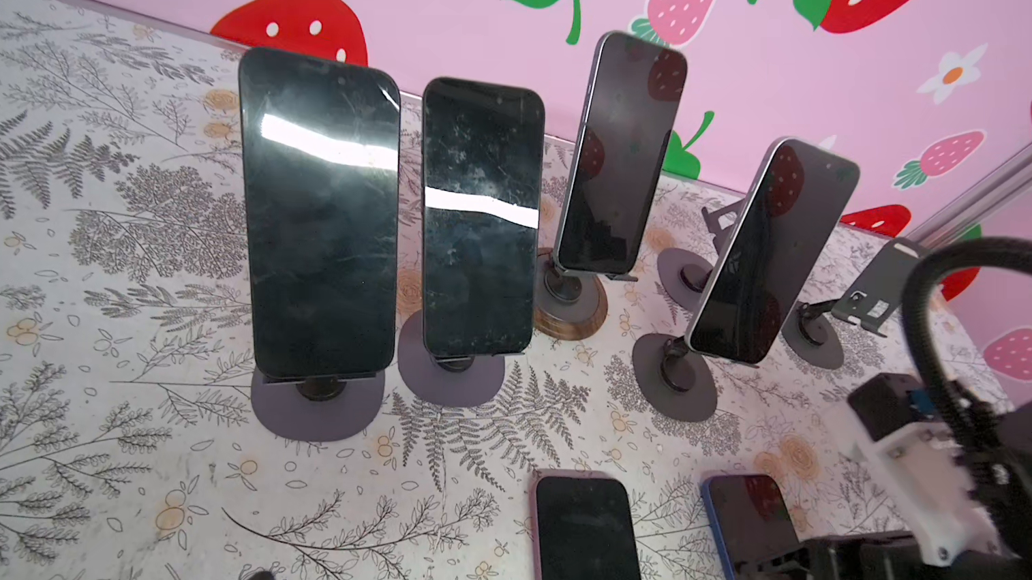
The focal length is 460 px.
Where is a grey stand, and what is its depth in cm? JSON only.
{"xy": [674, 378], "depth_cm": 40.2}
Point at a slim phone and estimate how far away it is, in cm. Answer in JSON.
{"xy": [638, 71], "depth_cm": 30.2}
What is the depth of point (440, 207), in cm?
26.2
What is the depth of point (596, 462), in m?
0.344
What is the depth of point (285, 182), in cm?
21.9
